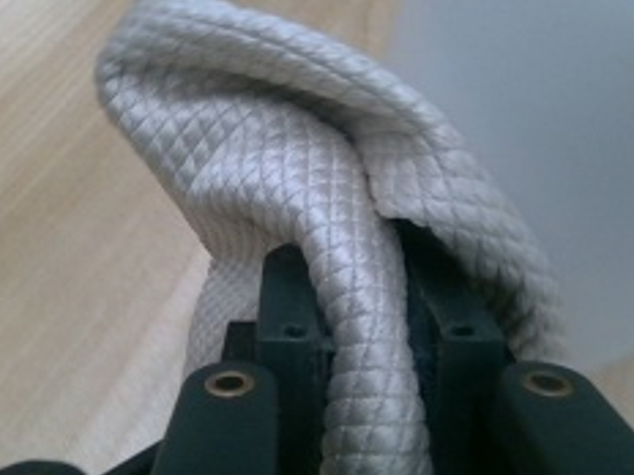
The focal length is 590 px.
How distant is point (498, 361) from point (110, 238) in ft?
0.393

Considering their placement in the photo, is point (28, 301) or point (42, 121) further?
point (42, 121)

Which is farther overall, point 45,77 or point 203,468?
point 45,77

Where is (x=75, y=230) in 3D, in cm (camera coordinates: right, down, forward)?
(-6.8, -0.2, 16.2)

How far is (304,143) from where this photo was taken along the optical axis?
0.099m

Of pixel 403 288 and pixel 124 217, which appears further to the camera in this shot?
pixel 124 217

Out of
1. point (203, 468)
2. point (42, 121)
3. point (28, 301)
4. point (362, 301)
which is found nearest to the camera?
point (203, 468)

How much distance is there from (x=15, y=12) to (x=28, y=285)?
0.319 ft

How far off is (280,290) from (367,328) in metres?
0.014

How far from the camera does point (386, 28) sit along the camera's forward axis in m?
0.203

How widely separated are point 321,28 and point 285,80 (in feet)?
0.367

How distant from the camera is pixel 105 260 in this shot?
0.525 ft

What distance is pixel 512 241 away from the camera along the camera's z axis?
9.3 centimetres

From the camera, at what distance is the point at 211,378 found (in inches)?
2.80

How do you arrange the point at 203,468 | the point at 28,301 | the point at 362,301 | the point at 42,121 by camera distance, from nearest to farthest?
1. the point at 203,468
2. the point at 362,301
3. the point at 28,301
4. the point at 42,121

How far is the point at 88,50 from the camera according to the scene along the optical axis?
0.188 meters

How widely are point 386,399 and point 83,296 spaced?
0.347 feet

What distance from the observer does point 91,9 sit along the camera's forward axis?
0.195 metres

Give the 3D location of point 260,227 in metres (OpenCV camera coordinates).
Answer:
(-0.010, -0.002, 0.100)

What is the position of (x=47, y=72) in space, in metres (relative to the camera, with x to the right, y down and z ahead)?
(-0.085, -0.052, 0.183)

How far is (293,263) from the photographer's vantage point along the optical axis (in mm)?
94

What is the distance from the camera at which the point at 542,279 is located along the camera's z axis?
9.6 cm

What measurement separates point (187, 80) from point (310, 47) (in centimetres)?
3.0
